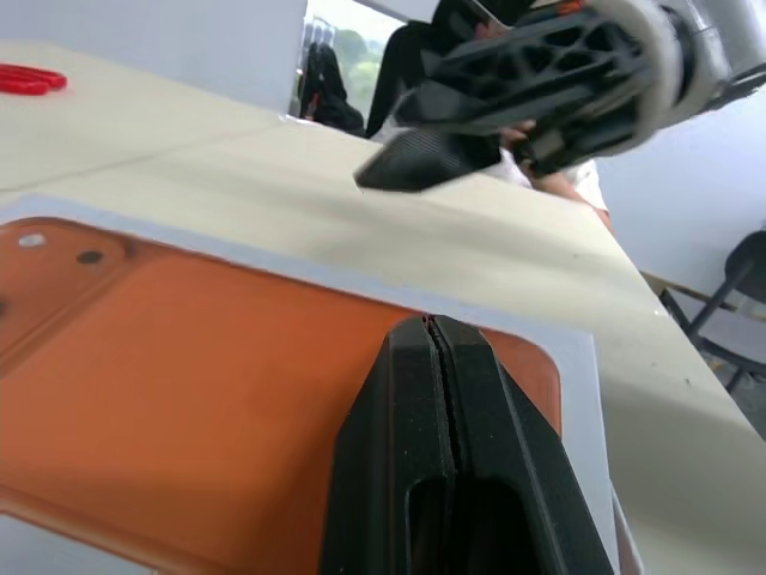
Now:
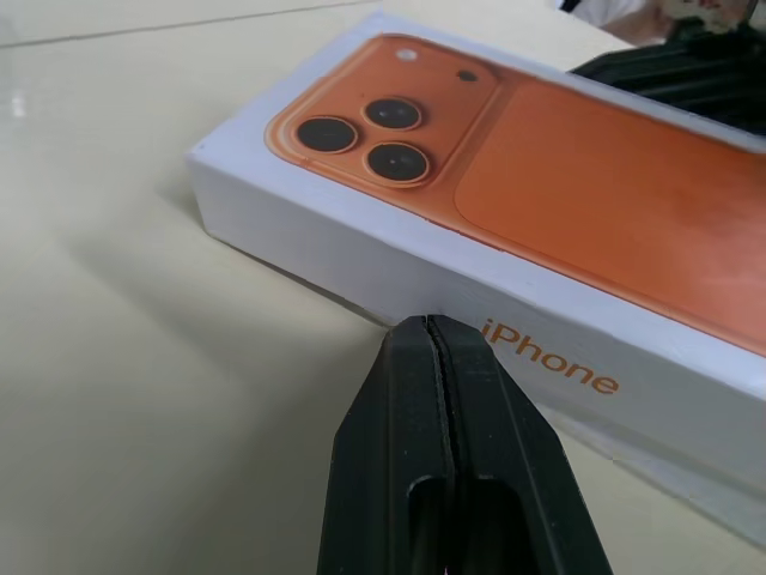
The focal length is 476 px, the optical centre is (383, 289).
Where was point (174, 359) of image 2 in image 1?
out of view
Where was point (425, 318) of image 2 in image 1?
on the gripper
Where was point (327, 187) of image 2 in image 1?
out of view
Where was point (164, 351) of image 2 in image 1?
out of view
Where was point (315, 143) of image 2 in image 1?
out of view
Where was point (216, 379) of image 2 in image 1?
out of view
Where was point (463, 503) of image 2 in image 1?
on the gripper
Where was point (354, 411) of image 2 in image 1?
on the gripper
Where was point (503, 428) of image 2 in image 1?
on the gripper
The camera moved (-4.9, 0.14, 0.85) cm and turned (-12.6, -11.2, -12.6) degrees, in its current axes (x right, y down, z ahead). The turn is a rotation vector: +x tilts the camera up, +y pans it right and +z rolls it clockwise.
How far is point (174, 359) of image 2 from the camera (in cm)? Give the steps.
Same point in image 1: out of view, so can't triangulate
Depth by eye: about 10.1 cm
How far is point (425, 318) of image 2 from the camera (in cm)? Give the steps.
Same point in image 1: it moves with the camera, so can't triangulate
Depth by eye: about 9.8 cm
